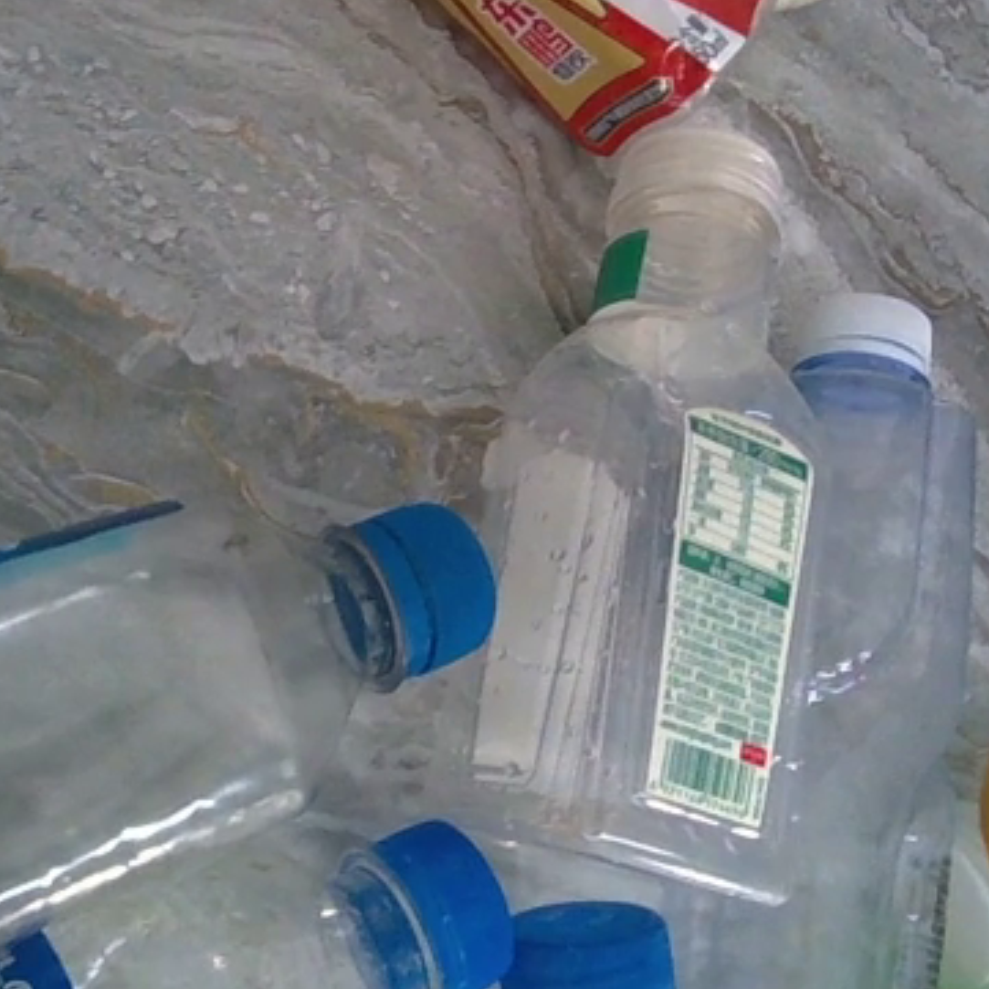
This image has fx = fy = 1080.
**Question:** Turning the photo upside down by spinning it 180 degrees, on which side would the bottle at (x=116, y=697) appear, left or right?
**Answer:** Right

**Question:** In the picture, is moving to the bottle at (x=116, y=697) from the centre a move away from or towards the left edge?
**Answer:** Towards

